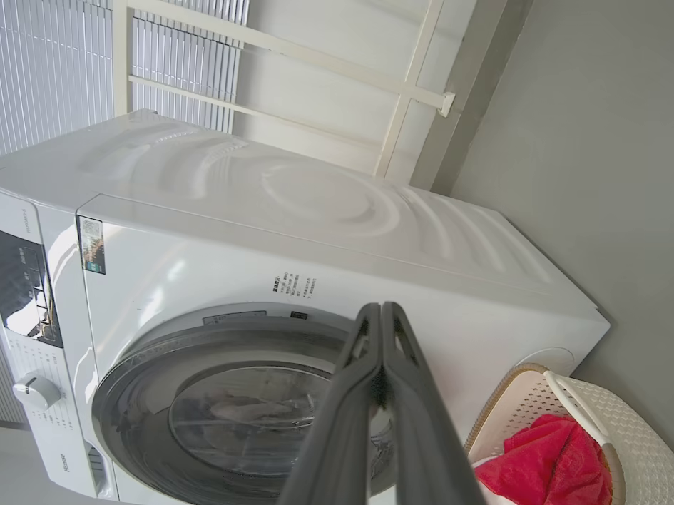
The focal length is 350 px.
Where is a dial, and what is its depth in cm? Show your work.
Position in the image: (35, 391)
Edge pixels: (24, 376), (49, 407)
Apparent span = √((49 − 24)² + (407 − 376)²) = 40 px
Actual span ≈ 5.4 cm
Depth = focal length × actual span / apparent span = 350 × 5.4 / 40 = 47.3 cm
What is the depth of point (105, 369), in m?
0.470
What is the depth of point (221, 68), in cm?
120.6
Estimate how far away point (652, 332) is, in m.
0.483
